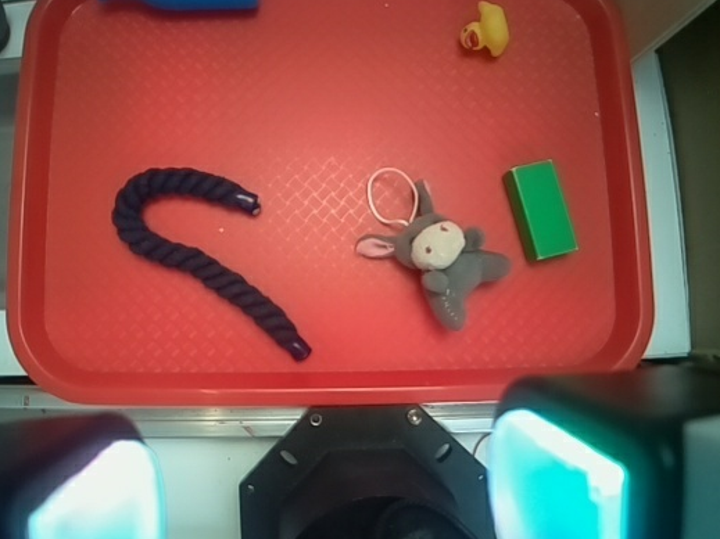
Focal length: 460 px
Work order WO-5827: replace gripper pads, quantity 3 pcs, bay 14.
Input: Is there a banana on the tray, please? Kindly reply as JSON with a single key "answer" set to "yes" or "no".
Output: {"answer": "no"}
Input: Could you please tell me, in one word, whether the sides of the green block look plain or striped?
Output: Plain
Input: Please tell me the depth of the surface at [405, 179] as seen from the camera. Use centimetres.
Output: 30 cm
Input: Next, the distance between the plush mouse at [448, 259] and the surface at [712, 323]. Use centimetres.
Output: 20 cm
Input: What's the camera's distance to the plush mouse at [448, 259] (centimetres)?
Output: 26 cm
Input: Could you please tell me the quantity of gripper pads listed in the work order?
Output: 3 pcs
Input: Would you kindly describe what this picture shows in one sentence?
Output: A red tray holds a dark twisted rope, a grey plush animal with a loop, a green block, a small yellow rubber duck and part of a blue object, with parts of a gripper visible at the bottom.
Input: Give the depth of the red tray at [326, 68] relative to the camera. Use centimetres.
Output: 31 cm
